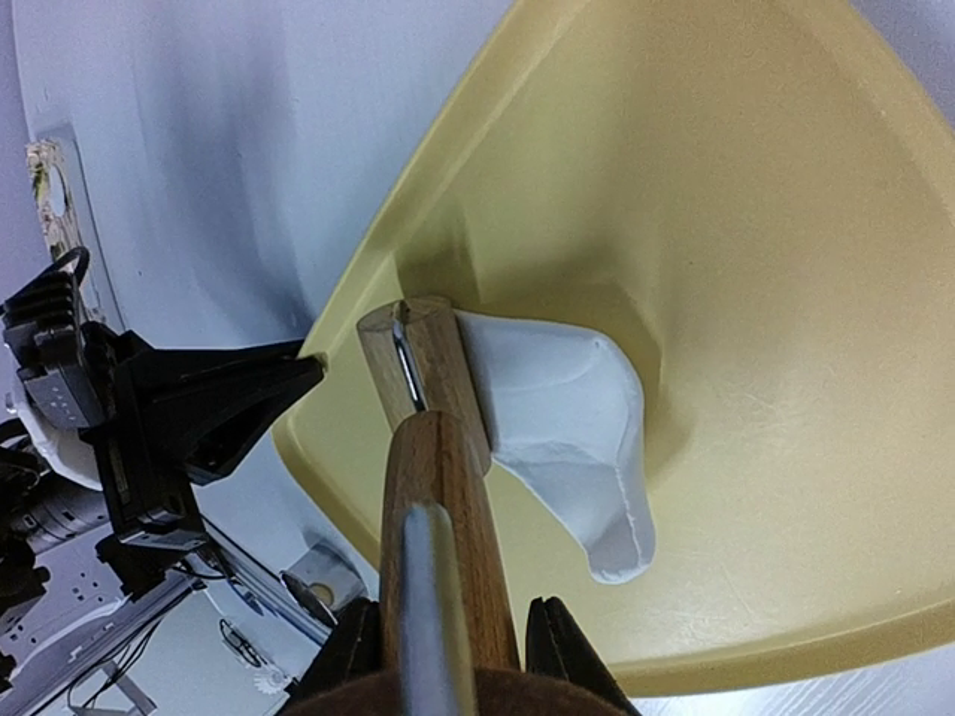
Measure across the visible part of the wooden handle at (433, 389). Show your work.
Physical size ≈ 2.7 cm
Edges: (382, 403), (470, 380)
Apparent size = sqrt((470 - 382)^2 + (403 - 380)^2) = 91 px
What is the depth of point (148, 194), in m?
0.252
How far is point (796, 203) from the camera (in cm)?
9.0
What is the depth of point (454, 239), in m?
0.146
